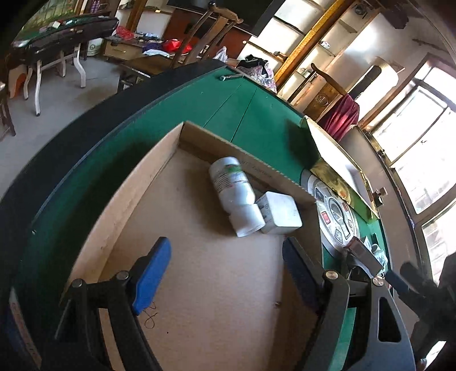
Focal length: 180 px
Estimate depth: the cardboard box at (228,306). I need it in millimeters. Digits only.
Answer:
131
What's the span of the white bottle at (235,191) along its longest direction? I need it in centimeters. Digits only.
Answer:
8.3
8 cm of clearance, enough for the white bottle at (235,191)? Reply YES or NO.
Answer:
YES.
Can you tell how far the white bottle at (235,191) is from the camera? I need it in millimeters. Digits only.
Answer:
165
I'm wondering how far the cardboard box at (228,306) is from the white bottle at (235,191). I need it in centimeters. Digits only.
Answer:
10.6
